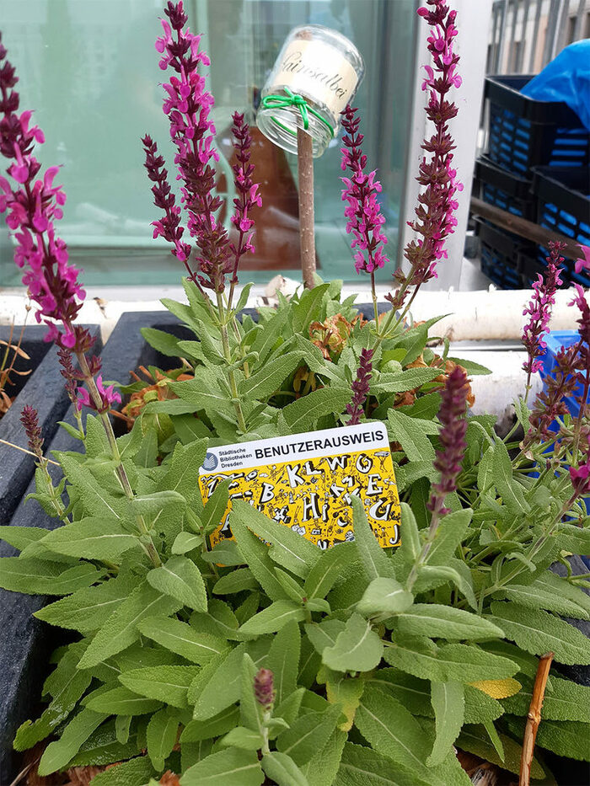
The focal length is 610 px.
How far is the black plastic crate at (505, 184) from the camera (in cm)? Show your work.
Endpoints: (479, 158), (534, 220)
Physical size ≈ 11.3 cm
Size in pixels = √((534 - 479)² + (220 - 158)²) = 83 px
Distance = focal length · physical size / size in pixels = 610 · 11.3 / 83 = 83.0 cm
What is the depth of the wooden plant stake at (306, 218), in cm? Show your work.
Endpoints: (304, 130), (309, 288)
Physical size ≈ 9.6 cm
Size in pixels = √((309 - 304)² + (288 - 130)²) = 158 px
Distance = focal length · physical size / size in pixels = 610 · 9.6 / 158 = 37.1 cm
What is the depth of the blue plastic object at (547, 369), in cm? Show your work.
Endpoints: (566, 330), (572, 417)
Physical size ≈ 5.7 cm
Size in pixels = √((572 - 566)² + (417 - 330)²) = 87 px
Distance = focal length · physical size / size in pixels = 610 · 5.7 / 87 = 40.0 cm
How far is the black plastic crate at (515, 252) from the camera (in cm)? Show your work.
Endpoints: (500, 228), (500, 289)
Physical size ≈ 8.2 cm
Size in pixels = 289 - 228 = 61 px
Distance = focal length · physical size / size in pixels = 610 · 8.2 / 61 = 82.0 cm
